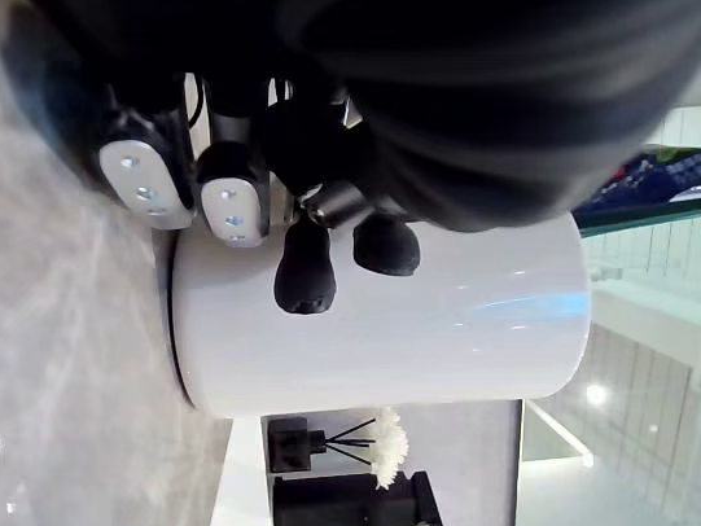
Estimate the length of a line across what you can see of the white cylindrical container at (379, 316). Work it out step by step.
True size ~ 14.0 cm
Edges: (173, 322), (588, 310)
Apparent size = sqrt((588 - 173)**2 + (322 - 310)**2) = 415 px
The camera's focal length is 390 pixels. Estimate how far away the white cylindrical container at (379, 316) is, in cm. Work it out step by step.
Depth = focal length * true size / apparent size = 390 * 14.0 / 415 = 13.2 cm
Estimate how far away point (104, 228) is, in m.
0.09
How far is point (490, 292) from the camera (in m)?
0.13
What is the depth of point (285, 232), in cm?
12.2
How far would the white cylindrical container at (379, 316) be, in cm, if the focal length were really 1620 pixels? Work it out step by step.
Depth = focal length * true size / apparent size = 1620 * 14.0 / 415 = 54.7 cm
